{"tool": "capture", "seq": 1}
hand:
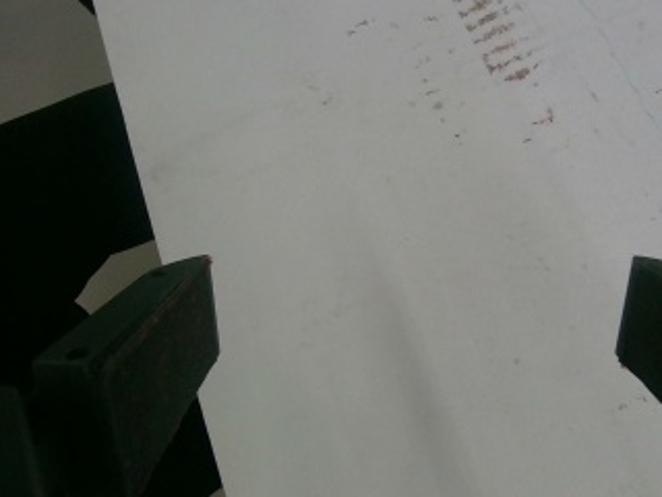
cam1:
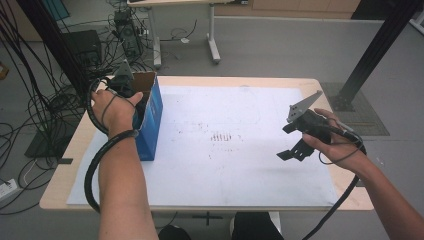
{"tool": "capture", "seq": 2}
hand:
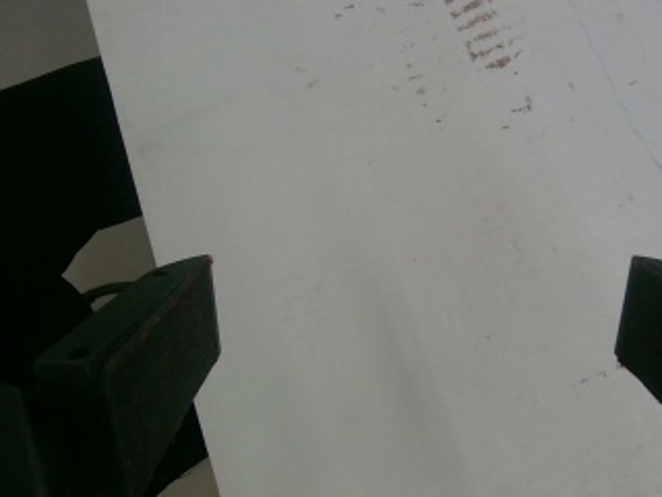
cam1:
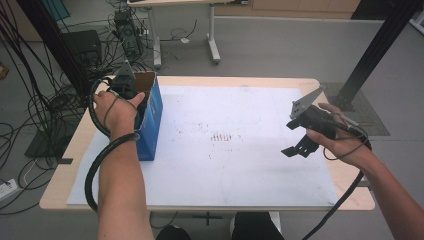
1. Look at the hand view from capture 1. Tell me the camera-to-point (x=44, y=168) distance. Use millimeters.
439
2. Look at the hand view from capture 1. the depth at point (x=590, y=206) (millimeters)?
245
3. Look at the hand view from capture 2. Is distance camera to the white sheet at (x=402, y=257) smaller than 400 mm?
Yes
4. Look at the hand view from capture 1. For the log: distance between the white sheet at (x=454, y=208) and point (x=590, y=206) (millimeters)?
79
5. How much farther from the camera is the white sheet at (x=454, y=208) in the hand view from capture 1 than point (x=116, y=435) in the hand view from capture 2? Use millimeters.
191
